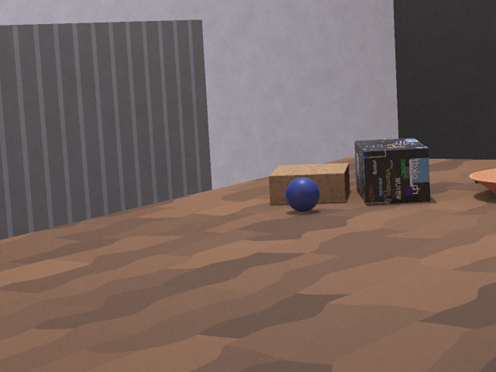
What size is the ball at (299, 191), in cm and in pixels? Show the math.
Physical size ~ 3.9 cm
Opposite edges: (290, 182), (314, 206)
Size in the image = sqrt((314 - 290)**2 + (206 - 182)**2) = 34 px
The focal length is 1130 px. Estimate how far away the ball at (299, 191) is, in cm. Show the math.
Depth = focal length * physical size / size in the image = 1130 * 3.9 / 34 = 129.6 cm
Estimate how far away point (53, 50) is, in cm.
170.5
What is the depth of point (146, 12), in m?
4.018
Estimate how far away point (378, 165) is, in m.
1.333
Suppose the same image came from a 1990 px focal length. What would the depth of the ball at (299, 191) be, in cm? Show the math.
Depth = focal length * physical size / size in the image = 1990 * 3.9 / 34 = 228.3 cm
